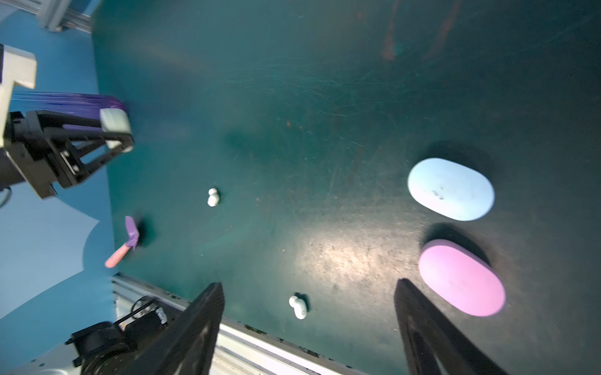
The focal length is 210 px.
The light blue case at column 450, row 188 has a depth from the camera of 16.6 centimeters.
The real-world distance between the pink case at column 461, row 281 and the spot at column 257, row 334 is approximately 29.8 centimeters.
The depth of the pink case at column 461, row 281 is 16.8 centimeters.
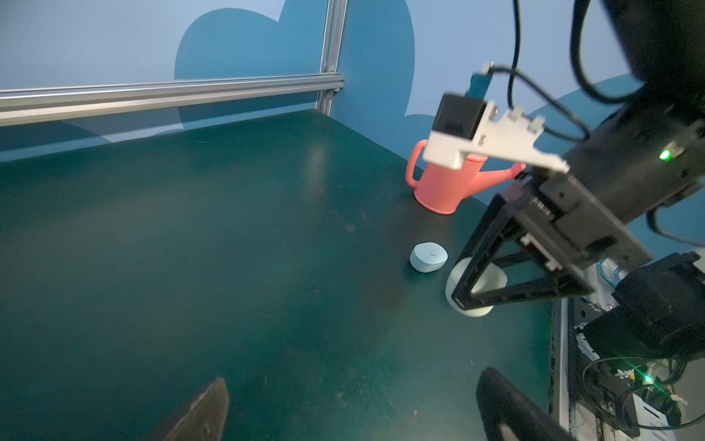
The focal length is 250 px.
The light blue case at column 428, row 256 has a depth from the camera of 36.2 centimeters.
The real-world distance between the light blue case at column 428, row 256 and the spot at column 372, row 83 is approximately 47.6 centimeters.
The depth of the spot at column 444, row 334 is 31.2 centimeters.
